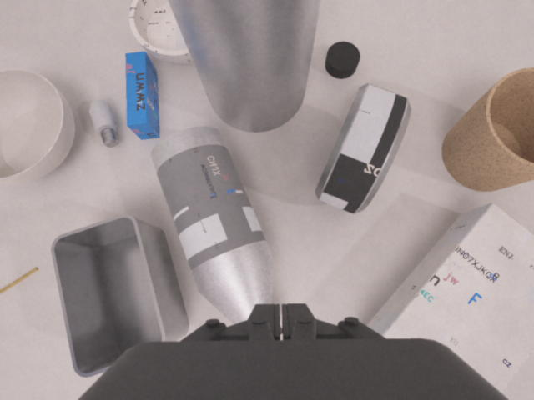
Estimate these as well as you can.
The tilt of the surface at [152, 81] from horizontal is 90°.
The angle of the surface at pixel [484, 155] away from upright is 2°.
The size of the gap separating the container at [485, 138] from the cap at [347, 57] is 9.2 cm.
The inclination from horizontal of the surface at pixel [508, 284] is 0°.
